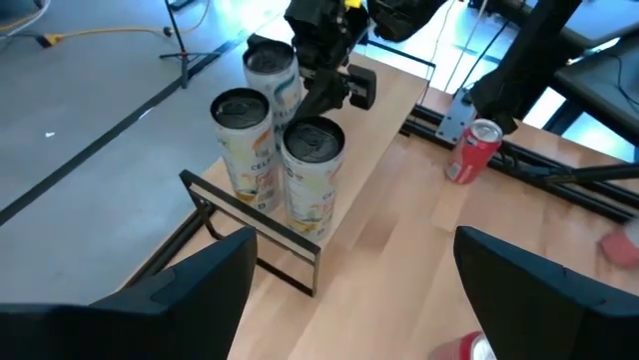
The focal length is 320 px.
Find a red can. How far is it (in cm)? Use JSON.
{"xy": [477, 145], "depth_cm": 55.1}
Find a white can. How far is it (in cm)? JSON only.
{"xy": [272, 68], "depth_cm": 33.0}
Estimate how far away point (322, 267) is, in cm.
52.5
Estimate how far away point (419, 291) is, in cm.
51.0
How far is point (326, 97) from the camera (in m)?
0.390
